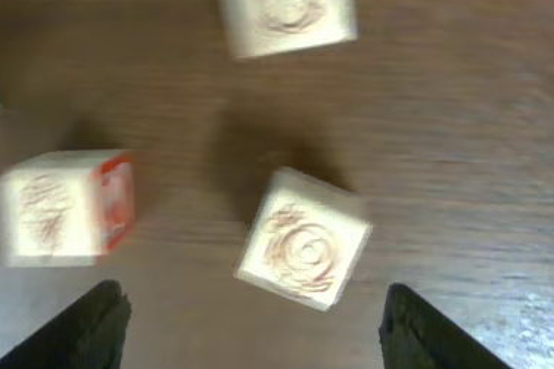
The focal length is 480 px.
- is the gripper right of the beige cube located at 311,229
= no
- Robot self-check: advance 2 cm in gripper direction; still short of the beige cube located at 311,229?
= yes
